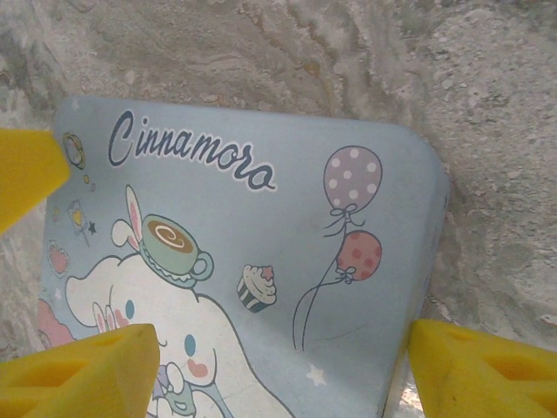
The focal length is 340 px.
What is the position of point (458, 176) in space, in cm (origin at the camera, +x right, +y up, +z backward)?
(7.5, 1.4, -14.2)

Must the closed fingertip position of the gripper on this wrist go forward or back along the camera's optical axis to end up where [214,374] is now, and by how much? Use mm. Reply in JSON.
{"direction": "forward", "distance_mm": 22}

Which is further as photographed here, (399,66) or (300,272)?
(399,66)

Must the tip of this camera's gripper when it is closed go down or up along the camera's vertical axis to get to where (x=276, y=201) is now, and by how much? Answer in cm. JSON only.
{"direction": "up", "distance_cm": 3.8}

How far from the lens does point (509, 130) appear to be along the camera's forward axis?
13.2cm

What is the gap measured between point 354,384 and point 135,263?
0.302 ft

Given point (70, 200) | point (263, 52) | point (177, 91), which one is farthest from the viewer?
point (177, 91)

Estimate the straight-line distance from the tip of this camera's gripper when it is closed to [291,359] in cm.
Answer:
1.1

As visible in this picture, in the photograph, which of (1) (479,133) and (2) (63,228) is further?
(2) (63,228)

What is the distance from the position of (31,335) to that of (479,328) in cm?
39.9

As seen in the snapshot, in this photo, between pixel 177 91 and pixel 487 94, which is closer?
pixel 487 94

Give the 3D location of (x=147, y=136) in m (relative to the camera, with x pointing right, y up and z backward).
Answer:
(-0.049, 0.027, -0.126)

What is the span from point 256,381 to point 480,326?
96 millimetres

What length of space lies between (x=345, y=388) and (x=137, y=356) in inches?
2.14

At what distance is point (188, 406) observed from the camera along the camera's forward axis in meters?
0.122

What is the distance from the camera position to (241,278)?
107 mm

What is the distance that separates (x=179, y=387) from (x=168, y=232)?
0.058m

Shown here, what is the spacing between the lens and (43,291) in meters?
0.172

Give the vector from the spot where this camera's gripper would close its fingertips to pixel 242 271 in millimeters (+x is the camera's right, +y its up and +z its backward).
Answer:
(-13, 16, -14)

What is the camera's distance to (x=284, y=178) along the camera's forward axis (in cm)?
9.8

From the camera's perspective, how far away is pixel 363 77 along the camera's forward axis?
16.1cm

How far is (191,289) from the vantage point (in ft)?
0.390

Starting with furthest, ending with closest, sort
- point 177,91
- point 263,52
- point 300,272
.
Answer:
1. point 177,91
2. point 263,52
3. point 300,272

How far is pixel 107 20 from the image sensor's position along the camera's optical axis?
0.864ft

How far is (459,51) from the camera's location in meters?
0.140

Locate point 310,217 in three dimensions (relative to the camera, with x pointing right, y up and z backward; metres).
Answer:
(0.008, -0.002, -0.095)

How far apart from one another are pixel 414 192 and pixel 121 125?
0.113 meters
